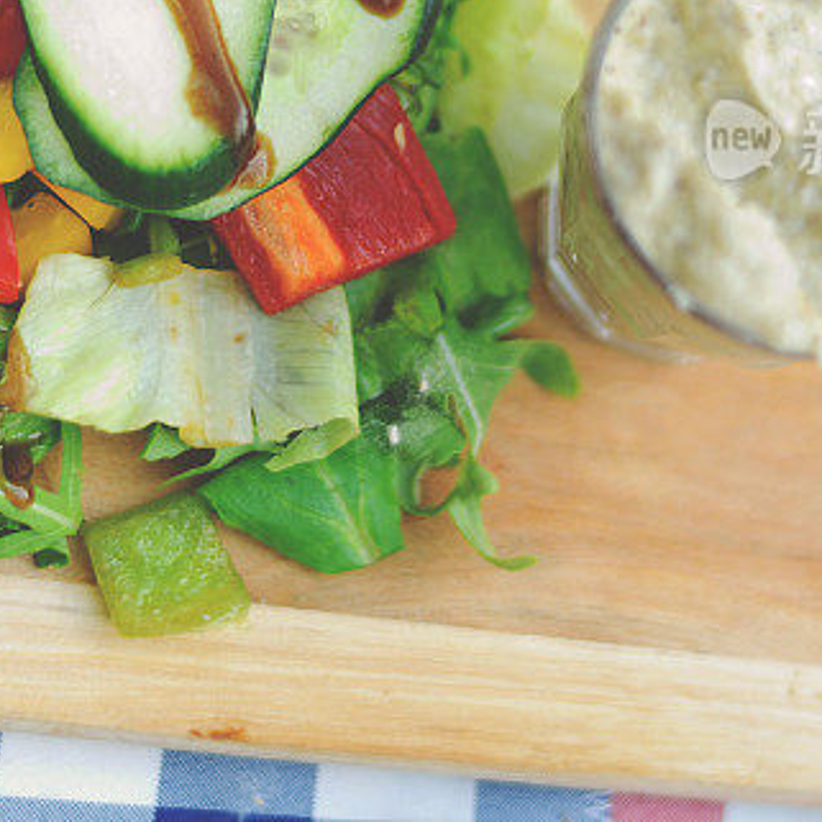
The glass of dip appears at a camera distance of 365 mm.
The red bell pepper slice at x=341, y=211 appears at a camera distance of 382 mm.
Pixel x=334, y=239 appears at a camera distance of 379 mm.
